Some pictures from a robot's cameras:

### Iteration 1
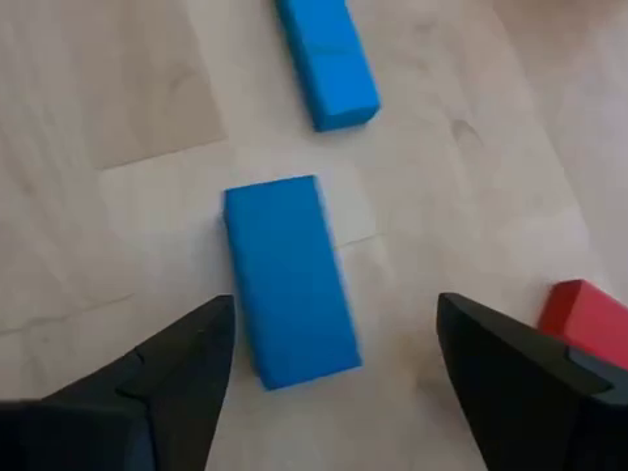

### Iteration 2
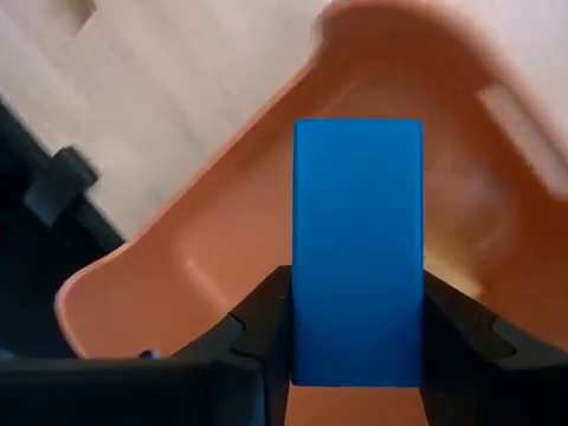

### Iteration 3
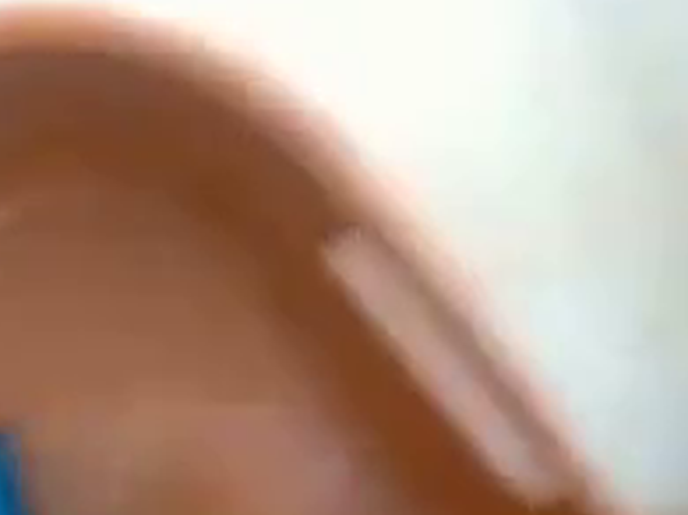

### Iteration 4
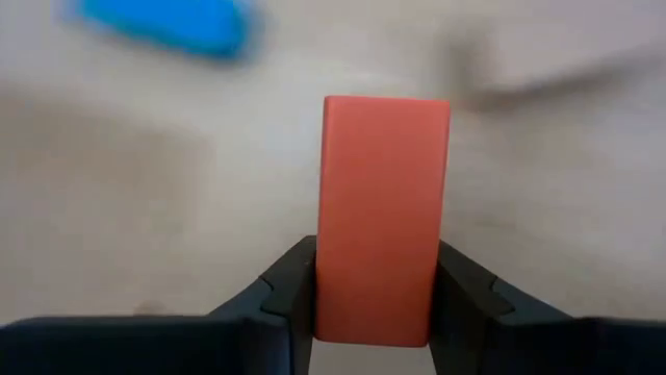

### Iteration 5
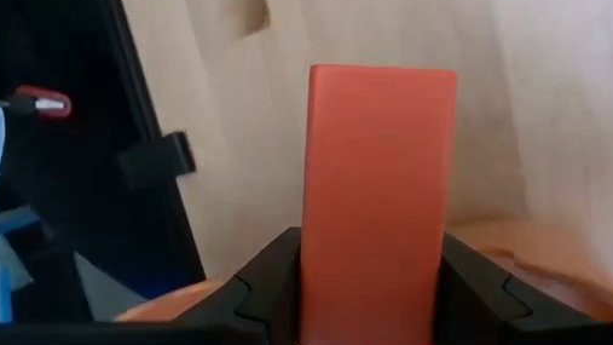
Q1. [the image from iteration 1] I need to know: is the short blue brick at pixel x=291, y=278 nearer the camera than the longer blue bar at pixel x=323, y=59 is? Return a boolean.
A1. True

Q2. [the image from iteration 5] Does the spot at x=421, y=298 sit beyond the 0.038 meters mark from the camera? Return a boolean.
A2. True

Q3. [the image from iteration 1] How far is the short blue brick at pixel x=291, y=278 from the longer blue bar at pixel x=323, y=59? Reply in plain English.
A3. 0.087 meters or so.

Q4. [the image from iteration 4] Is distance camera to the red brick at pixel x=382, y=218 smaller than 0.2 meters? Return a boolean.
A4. True

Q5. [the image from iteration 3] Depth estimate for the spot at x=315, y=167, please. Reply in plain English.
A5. It's roughly 0.135 meters from the lens.

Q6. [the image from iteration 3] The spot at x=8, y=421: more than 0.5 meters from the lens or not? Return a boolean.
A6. False

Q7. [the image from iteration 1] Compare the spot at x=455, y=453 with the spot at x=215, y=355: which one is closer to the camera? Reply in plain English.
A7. The spot at x=215, y=355 is nearer the lens.

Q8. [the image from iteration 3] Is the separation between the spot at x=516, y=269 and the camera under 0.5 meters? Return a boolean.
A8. True

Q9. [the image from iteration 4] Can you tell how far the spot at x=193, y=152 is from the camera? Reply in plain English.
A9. 0.156 meters, roughly.

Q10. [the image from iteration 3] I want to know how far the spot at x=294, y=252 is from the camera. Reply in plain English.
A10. It's 0.207 meters away.

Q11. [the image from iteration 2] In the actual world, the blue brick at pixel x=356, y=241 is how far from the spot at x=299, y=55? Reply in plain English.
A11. Roughly 0.133 meters.

